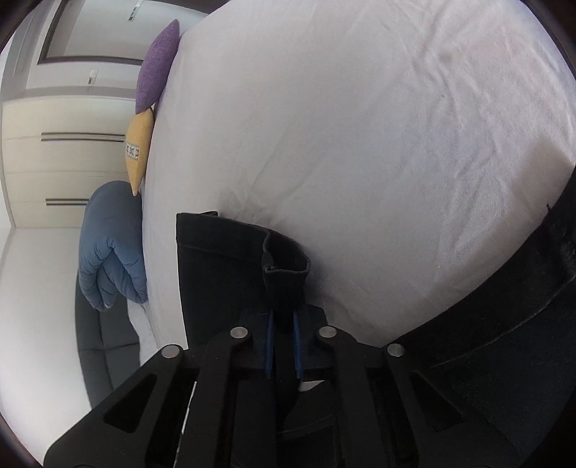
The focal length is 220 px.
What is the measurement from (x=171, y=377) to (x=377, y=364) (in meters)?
0.07

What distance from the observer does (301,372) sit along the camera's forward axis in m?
0.06

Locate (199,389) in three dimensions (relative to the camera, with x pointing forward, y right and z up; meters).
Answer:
(0.046, -0.023, -0.042)

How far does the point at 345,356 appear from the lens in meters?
0.06

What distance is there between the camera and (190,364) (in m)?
0.06

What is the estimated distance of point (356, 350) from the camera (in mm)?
63

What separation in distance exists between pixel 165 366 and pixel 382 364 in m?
0.07

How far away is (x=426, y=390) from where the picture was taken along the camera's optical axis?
0.148ft

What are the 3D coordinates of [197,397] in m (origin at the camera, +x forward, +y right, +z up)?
(0.044, -0.023, -0.043)

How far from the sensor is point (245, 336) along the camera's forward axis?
7.2 cm

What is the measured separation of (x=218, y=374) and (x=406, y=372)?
5.7cm

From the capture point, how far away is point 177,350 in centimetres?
6.2

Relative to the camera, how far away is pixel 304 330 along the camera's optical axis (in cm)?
7.9
